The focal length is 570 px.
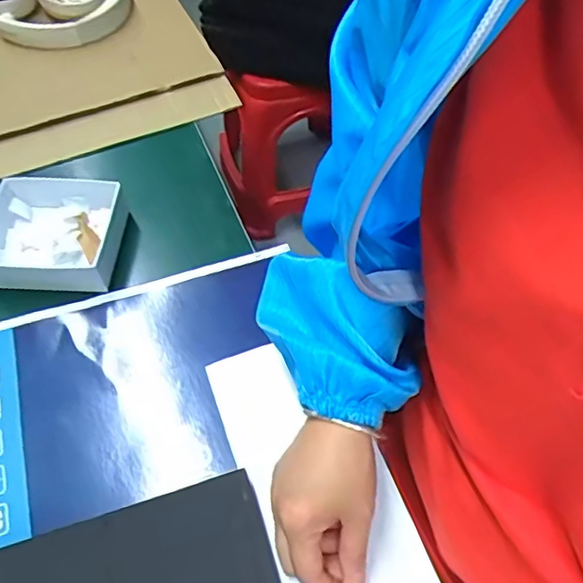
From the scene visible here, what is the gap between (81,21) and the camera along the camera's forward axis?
61.2 centimetres

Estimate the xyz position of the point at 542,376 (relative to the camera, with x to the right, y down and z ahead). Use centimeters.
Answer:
(8.6, 2.9, 19.3)

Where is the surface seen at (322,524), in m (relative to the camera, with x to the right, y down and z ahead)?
(0.018, 0.136, 0.331)

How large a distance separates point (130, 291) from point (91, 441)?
0.415 feet

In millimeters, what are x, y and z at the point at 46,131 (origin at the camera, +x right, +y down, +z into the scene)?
(-242, -157, 559)

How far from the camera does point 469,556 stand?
0.321m

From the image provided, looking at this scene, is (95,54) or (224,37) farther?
(224,37)

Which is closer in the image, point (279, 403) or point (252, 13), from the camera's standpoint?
point (279, 403)

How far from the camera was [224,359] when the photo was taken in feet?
1.460

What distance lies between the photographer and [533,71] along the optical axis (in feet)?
0.543

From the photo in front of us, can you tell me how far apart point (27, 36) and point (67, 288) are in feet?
1.043

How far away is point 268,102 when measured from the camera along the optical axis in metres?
1.095

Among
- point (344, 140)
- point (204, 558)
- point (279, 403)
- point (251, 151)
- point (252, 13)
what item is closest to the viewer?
point (344, 140)

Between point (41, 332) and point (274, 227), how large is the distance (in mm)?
945

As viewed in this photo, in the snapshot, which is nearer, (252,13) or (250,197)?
(252,13)

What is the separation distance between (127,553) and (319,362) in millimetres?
166

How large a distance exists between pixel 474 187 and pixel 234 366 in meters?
0.294

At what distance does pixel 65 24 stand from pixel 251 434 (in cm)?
48.1

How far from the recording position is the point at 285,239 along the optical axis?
1.347 m

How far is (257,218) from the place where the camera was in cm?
133.7

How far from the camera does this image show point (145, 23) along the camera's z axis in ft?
2.298

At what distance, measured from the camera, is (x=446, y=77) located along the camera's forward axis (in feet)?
0.478

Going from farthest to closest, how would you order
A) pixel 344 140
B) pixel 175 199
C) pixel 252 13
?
pixel 252 13 → pixel 175 199 → pixel 344 140
